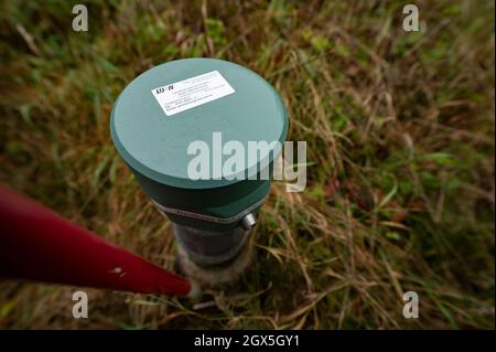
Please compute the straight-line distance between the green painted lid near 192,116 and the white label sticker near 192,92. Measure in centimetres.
3.8
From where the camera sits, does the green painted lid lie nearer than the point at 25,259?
No
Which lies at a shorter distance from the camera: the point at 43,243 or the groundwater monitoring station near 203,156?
point at 43,243
